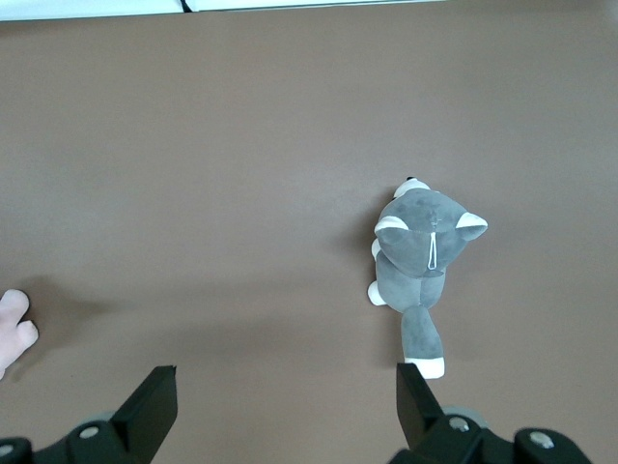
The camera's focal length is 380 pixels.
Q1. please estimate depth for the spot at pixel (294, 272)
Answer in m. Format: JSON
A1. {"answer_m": 0.609}

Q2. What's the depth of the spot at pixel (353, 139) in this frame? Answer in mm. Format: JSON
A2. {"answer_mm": 606}

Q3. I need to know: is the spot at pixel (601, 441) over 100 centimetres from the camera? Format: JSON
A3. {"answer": false}

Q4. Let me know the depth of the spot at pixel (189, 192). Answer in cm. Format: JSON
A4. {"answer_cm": 60.4}

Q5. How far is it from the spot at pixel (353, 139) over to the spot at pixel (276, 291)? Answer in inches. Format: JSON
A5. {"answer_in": 10.9}

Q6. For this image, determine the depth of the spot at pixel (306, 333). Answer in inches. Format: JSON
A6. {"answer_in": 24.1}

